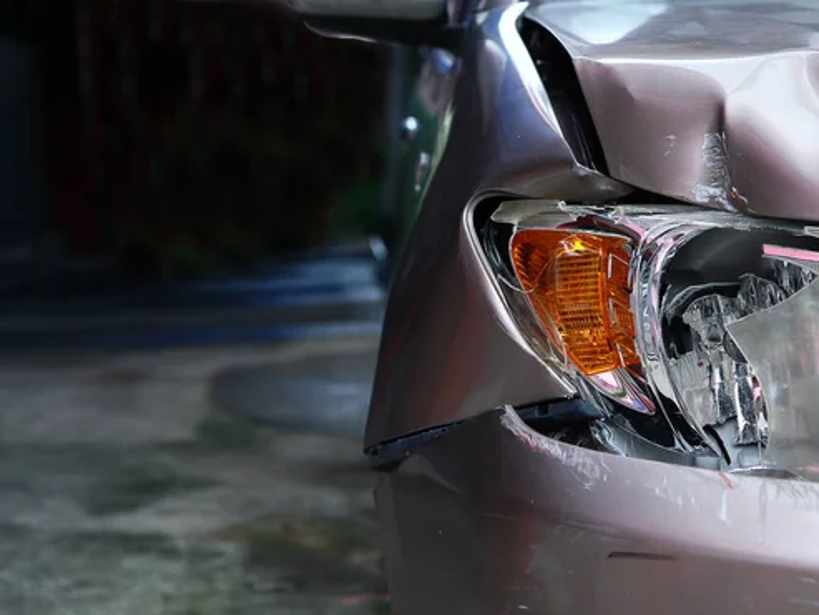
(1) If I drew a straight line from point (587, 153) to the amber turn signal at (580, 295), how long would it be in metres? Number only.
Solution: 0.12
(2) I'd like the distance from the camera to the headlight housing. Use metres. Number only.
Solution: 1.58
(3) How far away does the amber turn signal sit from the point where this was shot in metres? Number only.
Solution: 1.62
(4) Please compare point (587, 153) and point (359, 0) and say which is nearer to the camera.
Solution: point (587, 153)
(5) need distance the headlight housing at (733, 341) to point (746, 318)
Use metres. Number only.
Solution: 0.02
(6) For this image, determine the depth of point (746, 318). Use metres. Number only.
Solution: 1.57
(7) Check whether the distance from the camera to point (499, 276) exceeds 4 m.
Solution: no
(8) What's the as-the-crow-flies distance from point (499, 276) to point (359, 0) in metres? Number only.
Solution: 0.62
